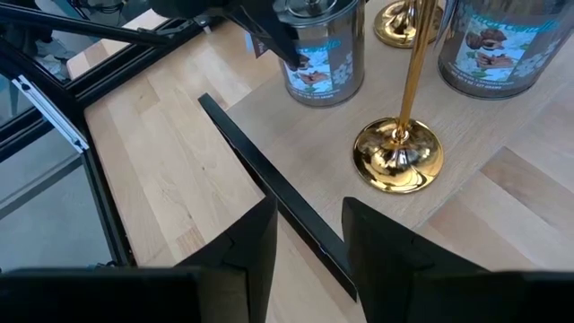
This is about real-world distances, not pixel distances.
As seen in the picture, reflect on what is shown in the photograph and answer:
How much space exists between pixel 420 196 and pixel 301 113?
0.119 metres

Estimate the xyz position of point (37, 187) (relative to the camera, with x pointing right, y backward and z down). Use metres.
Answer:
(-1.382, -1.600, 0.147)

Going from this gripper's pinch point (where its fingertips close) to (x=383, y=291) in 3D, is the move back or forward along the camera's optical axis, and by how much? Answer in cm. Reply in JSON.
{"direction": "back", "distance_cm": 3.6}

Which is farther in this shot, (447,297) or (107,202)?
(107,202)

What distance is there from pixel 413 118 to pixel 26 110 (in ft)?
2.234

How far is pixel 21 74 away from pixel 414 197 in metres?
0.618

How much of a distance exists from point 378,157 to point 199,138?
12.96 inches

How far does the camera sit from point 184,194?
42.1 cm

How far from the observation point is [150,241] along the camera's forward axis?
0.398 m

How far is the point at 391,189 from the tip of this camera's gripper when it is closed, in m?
0.111

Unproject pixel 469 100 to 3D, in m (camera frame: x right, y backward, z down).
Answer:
(0.143, -0.226, -0.047)

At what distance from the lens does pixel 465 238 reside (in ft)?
1.022

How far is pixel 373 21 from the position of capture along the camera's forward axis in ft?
0.969

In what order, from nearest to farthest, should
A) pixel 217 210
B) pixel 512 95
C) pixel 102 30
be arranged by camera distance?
pixel 512 95
pixel 217 210
pixel 102 30

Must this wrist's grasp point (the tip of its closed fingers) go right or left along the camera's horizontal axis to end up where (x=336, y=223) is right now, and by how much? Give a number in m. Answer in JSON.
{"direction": "right", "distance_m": 0.024}

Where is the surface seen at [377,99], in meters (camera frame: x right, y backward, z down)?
(0.077, -0.248, -0.052)

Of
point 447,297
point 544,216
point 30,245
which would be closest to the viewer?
point 447,297

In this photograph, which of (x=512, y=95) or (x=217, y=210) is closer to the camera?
(x=512, y=95)

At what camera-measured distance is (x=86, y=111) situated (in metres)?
0.567

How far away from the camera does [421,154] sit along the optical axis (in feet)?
0.669

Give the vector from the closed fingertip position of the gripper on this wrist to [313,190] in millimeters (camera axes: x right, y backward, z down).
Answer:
(10, -111, 4)

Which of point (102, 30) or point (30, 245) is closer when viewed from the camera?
point (102, 30)

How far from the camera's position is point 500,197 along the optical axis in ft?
1.058

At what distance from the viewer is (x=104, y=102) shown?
568mm

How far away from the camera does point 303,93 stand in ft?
0.815

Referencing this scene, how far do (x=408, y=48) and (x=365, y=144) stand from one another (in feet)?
0.380

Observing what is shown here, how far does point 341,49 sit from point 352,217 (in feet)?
0.512
